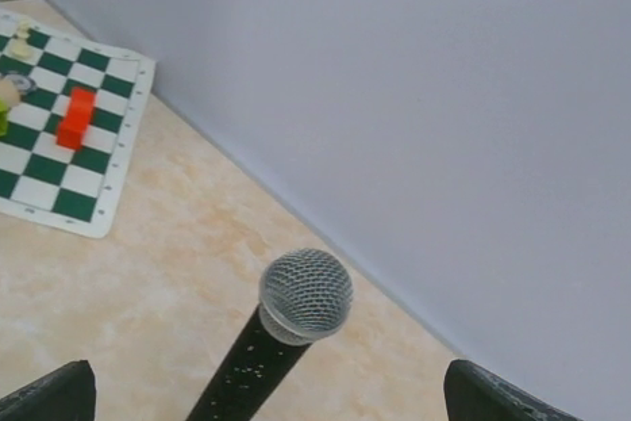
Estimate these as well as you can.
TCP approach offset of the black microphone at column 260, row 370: 108 millimetres
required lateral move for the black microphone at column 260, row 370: Left
